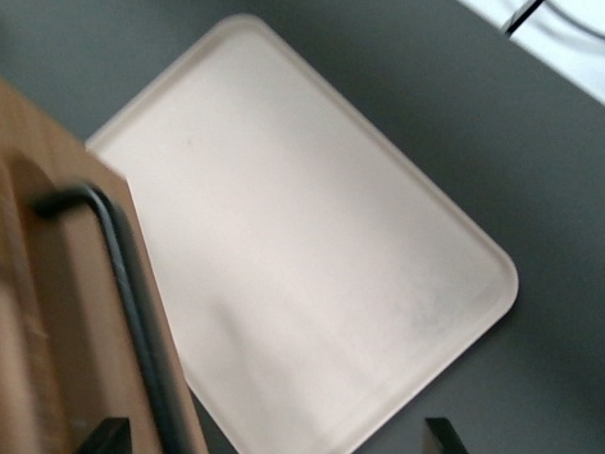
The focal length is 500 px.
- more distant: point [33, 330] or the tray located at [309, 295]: the tray located at [309, 295]
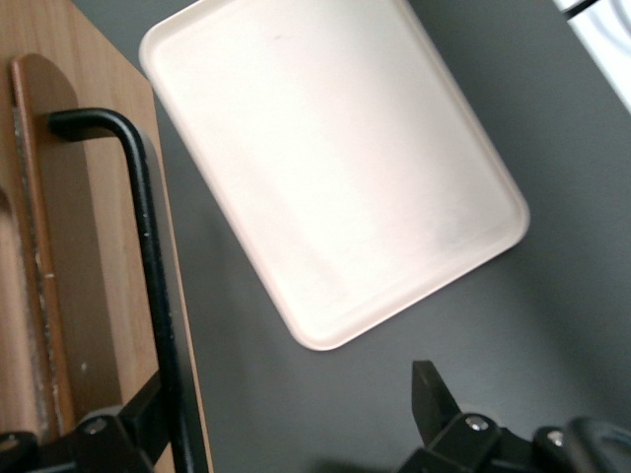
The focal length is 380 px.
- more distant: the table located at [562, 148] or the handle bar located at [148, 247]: the table
